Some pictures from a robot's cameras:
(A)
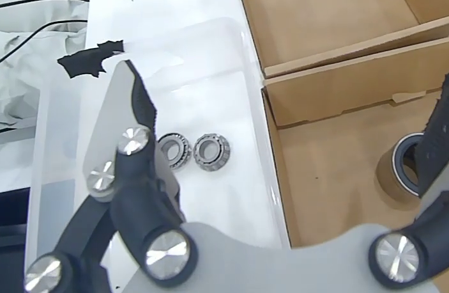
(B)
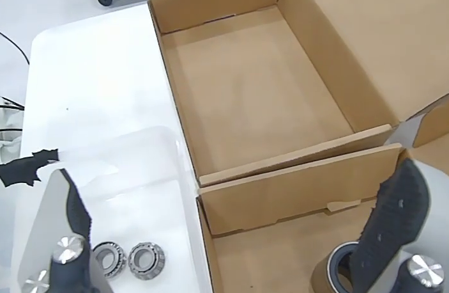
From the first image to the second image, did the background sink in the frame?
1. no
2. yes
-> 2
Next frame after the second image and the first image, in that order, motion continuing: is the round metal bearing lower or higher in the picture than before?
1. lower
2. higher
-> 2
